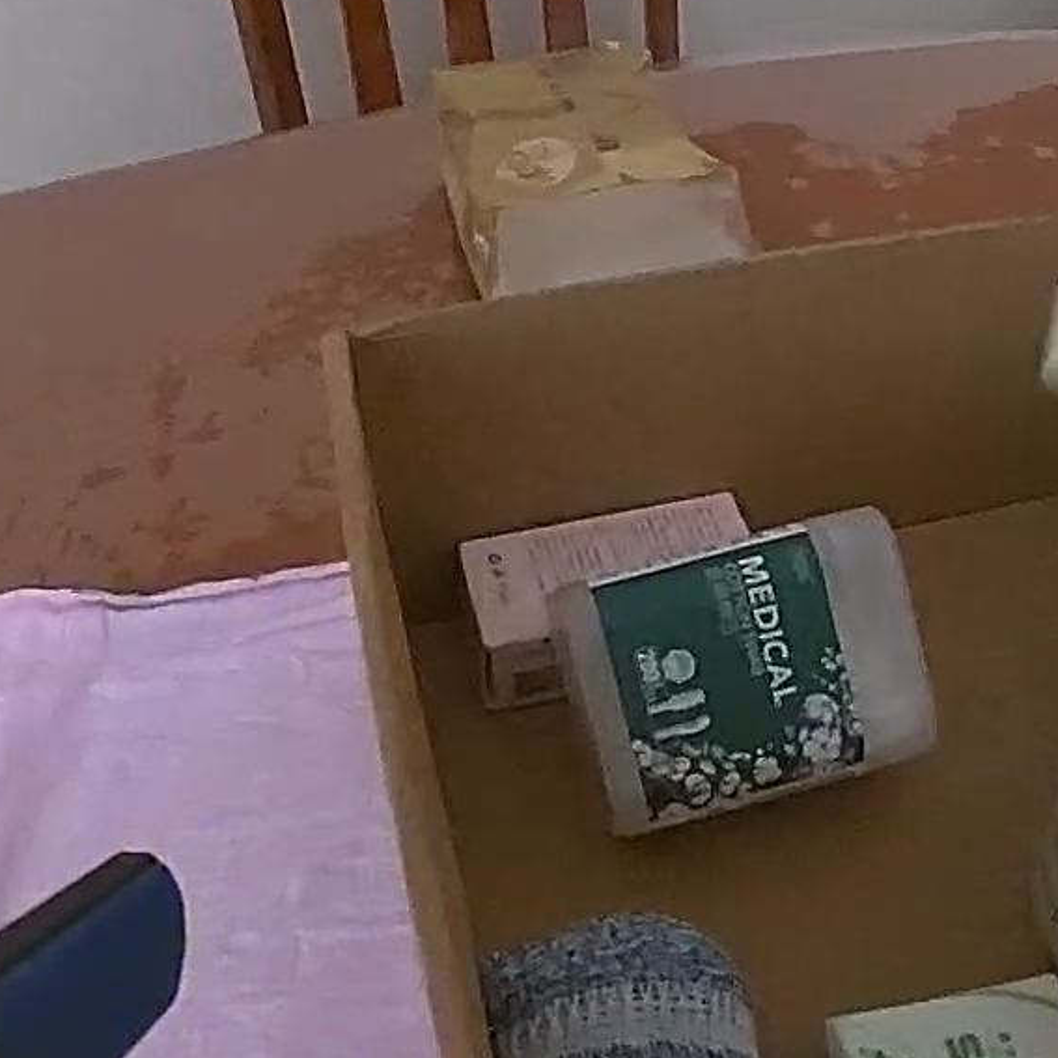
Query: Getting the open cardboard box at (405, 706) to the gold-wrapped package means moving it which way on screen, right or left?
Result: right
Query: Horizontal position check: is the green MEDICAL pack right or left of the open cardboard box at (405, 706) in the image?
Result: right
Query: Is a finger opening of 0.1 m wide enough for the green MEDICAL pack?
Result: Yes.
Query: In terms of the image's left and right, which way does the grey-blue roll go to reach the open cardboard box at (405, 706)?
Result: left
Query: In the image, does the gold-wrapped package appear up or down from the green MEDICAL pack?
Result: up
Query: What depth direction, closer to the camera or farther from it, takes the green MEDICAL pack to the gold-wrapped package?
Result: farther
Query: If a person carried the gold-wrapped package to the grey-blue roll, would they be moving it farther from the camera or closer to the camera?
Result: closer
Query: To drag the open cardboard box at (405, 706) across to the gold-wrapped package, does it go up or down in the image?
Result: up
